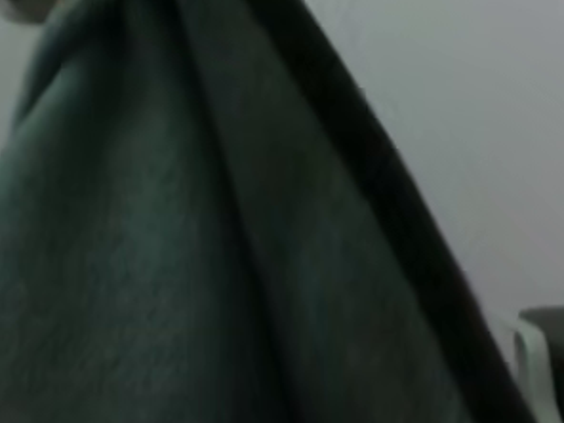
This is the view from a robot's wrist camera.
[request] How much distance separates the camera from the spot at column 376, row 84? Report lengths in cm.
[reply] 76.4 centimetres
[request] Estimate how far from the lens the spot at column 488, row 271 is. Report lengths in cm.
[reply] 80.2 centimetres
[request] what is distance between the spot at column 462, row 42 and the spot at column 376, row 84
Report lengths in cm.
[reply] 6.8 centimetres
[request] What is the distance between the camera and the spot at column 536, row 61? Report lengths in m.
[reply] 0.795 metres
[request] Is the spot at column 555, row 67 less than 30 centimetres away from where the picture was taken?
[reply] no
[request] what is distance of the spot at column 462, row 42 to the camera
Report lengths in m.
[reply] 0.778 metres
